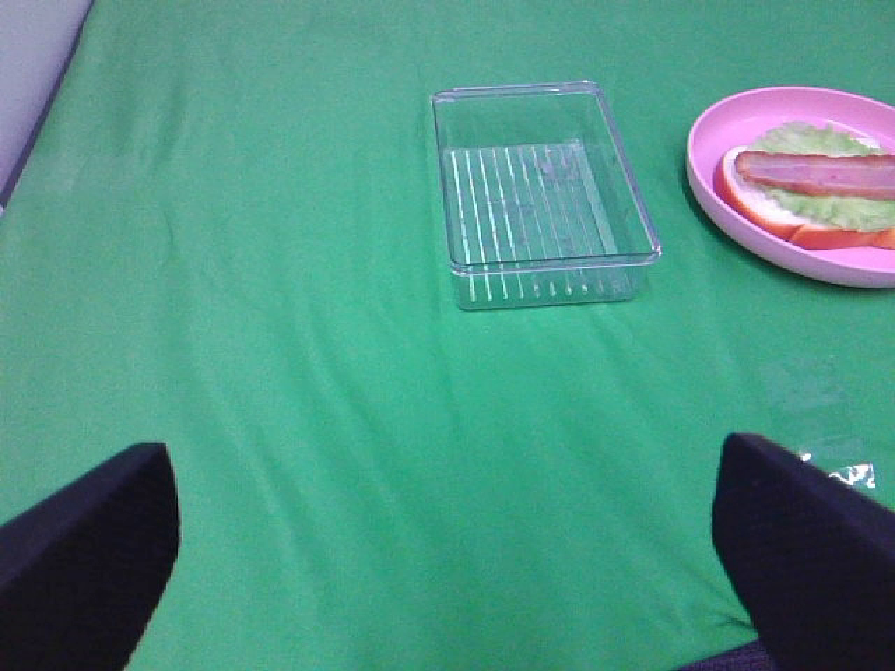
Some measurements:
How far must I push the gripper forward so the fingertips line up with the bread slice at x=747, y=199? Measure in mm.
385mm
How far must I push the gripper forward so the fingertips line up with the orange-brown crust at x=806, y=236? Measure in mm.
360mm
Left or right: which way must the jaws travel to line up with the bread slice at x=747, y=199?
right
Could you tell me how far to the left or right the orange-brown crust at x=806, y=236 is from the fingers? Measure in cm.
25.4cm to the right
